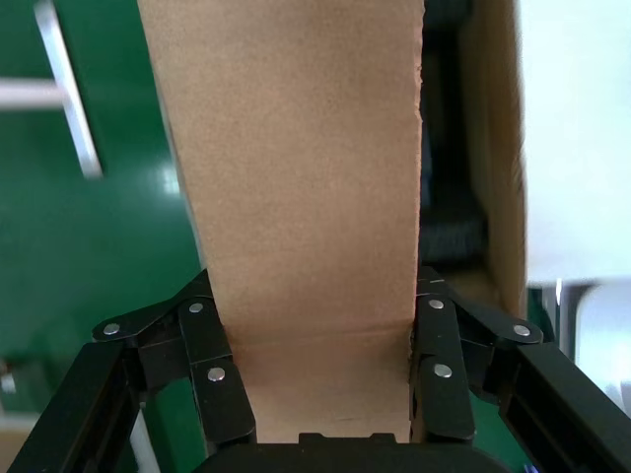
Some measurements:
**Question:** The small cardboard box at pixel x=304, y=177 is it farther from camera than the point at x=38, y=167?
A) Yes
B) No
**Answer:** B

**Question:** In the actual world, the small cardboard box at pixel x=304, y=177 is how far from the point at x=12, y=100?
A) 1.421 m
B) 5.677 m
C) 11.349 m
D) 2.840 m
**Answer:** A

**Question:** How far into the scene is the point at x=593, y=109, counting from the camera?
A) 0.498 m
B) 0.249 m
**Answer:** A

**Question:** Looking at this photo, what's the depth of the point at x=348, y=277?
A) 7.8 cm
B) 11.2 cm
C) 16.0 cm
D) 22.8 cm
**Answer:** B

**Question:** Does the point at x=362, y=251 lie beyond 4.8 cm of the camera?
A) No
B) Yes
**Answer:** B

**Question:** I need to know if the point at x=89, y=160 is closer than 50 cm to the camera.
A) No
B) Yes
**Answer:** A

